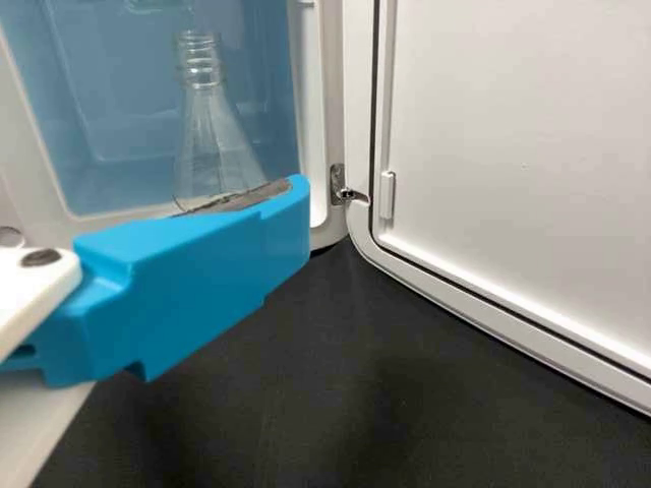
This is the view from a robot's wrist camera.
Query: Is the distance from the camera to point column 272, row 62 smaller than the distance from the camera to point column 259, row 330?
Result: Nope
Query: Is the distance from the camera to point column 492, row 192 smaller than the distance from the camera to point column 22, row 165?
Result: Yep
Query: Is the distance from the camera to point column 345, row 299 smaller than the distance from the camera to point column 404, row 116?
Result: Nope
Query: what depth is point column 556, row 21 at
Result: ~19.1 centimeters
